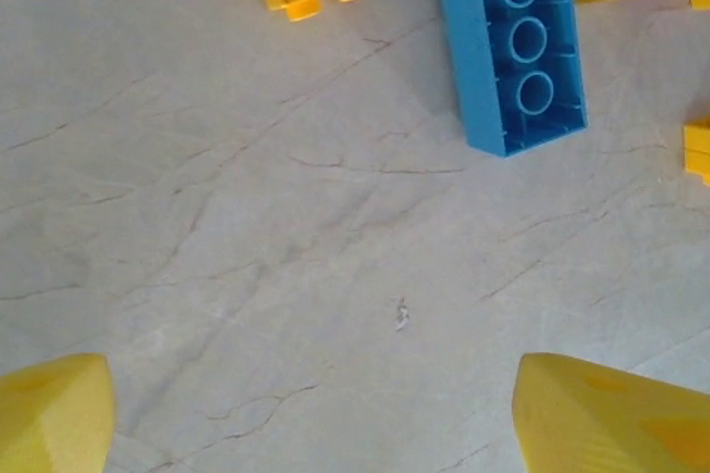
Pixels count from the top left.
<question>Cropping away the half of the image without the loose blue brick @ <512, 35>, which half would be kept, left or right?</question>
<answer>Right.</answer>
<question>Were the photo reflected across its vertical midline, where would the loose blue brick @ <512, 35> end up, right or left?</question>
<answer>Left.</answer>
